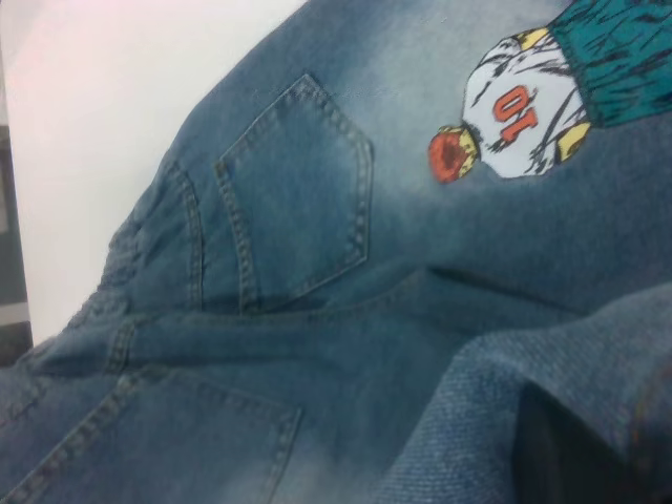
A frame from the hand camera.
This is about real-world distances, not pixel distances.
Prompt: Report the point-to-point distance between point x=35, y=95 and point x=113, y=119.
Response: About 18.3 cm

Prompt: If I'm looking through this camera, how far away is point x=107, y=221?
Response: About 60.3 cm

Prompt: If I'm looking through this camera, how far away is point x=35, y=95?
Response: About 68.3 cm

Prompt: How far is point x=169, y=43 from where the picture was taken?
Response: About 47.6 cm

Prompt: Who's closer to the camera, point x=515, y=396 or point x=113, y=119?
Response: Point x=515, y=396

Prompt: Which one is more in the foreground, point x=51, y=273 or point x=122, y=77?
Response: Point x=122, y=77

